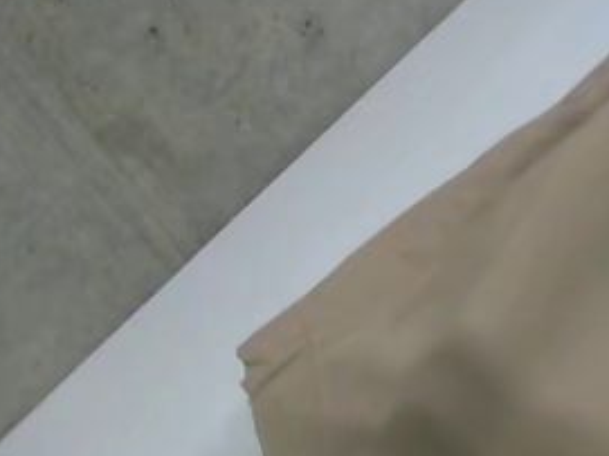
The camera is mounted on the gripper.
Operator: How far is the point at (394, 142) from where the picture was taken? A rough figure will do.
Robot: Approx. 61 cm.
Operator: How far is the point at (353, 77) from where the picture was taken? A rough figure will do.
Robot: Approx. 76 cm.
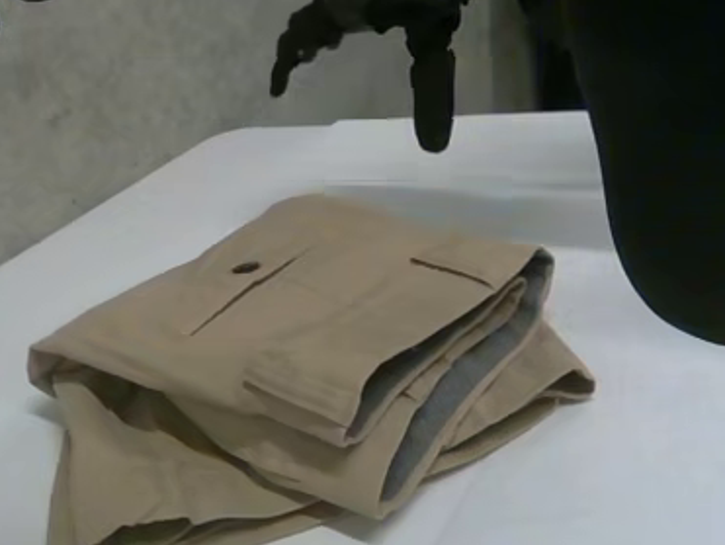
Operator: How far is the point at (720, 379) from where the picture was taken? A rough figure will do.
Robot: Approx. 39 cm.
Operator: How far is the point at (286, 487) from where the picture was taken? A rough figure will do.
Robot: Approx. 36 cm.
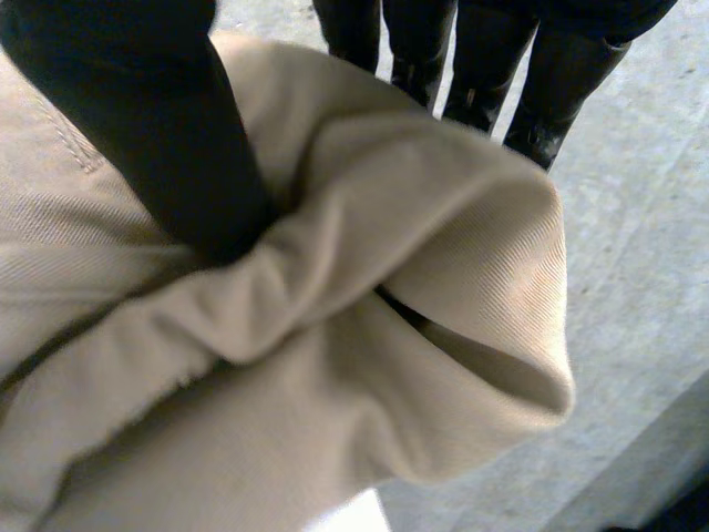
Operator: How far is the point at (700, 206) from where the picture was taken? A rough figure will do.
Robot: Approx. 68 cm.
Operator: How far is the point at (568, 241) from where the picture was taken? A rough figure will do.
Robot: Approx. 65 cm.
